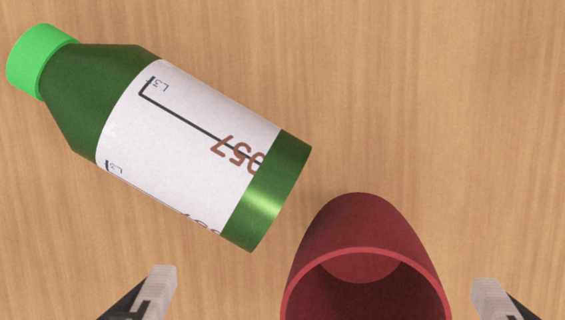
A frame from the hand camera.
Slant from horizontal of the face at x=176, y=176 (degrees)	7
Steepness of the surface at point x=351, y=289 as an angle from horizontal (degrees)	81
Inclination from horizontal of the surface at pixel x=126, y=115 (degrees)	18
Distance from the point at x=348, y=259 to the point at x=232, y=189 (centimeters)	8.2
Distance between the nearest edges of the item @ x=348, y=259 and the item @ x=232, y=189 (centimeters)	1.5
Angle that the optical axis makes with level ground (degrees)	72
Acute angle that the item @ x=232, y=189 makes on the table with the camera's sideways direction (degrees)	29
